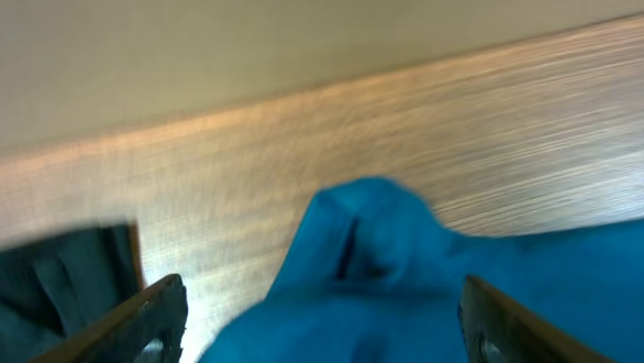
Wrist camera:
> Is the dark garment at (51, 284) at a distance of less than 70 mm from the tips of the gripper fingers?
no
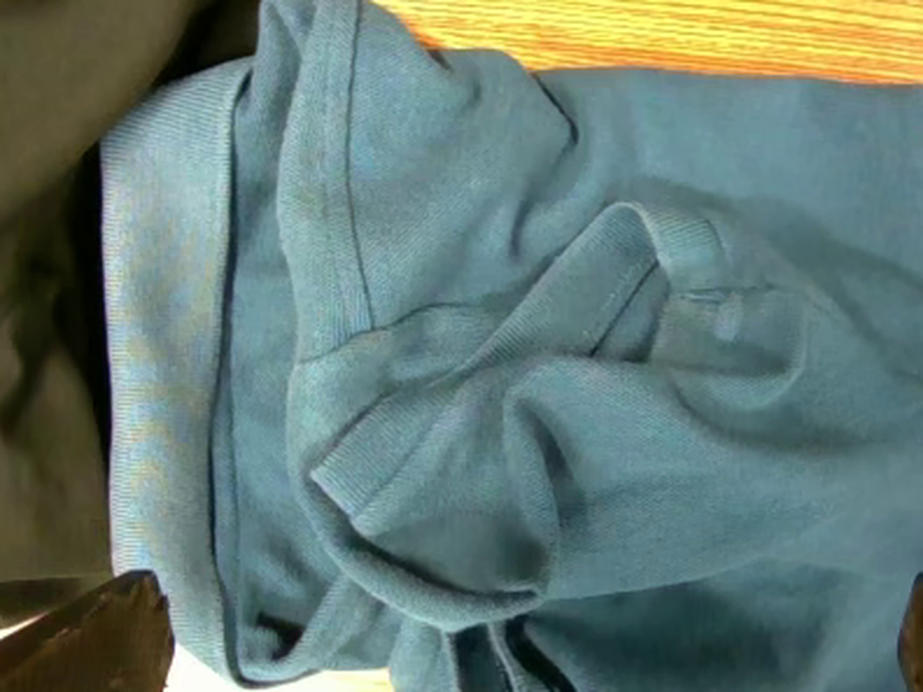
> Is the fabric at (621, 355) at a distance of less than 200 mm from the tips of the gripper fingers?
yes
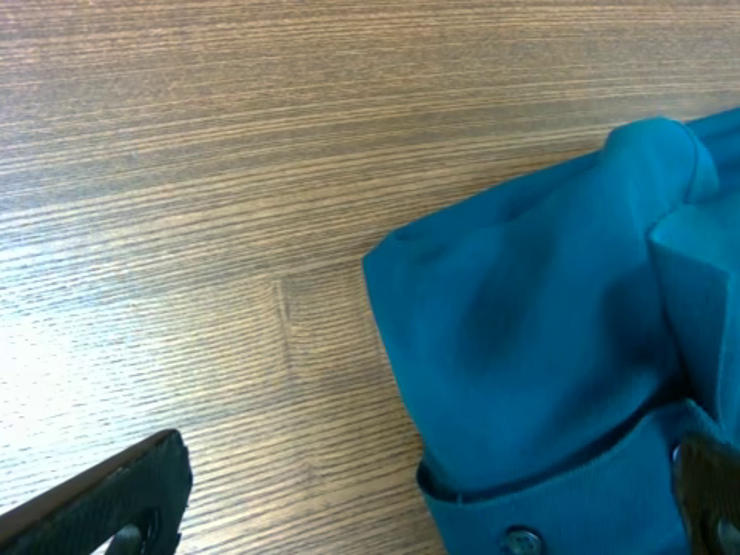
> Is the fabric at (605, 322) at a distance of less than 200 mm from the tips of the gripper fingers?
yes
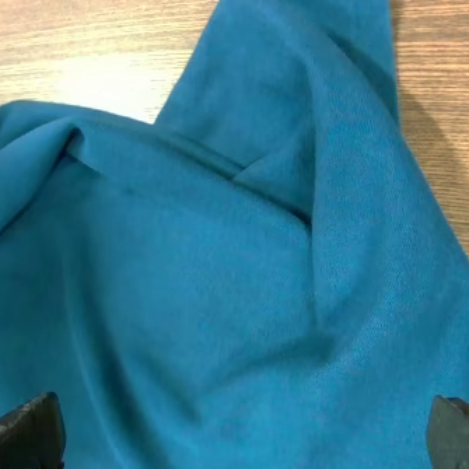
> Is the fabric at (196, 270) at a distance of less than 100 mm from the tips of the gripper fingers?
no
